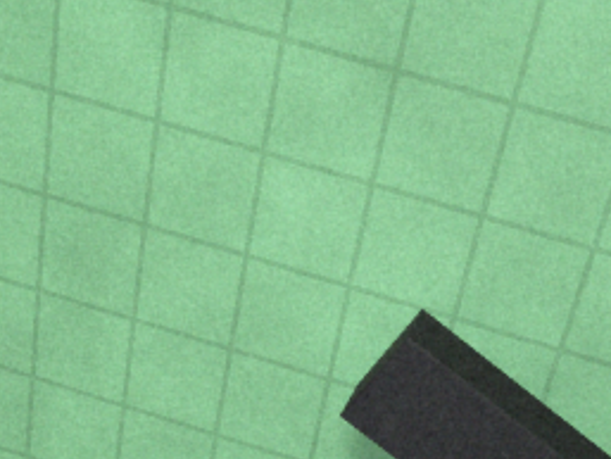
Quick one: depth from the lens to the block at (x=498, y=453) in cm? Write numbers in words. eighteen centimetres
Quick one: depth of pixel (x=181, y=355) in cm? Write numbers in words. twenty-two centimetres
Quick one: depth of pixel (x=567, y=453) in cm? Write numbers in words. eighteen centimetres
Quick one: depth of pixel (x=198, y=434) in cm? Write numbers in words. twenty-two centimetres
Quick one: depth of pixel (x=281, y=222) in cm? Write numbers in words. twenty centimetres
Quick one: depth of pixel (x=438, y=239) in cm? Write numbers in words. nineteen centimetres
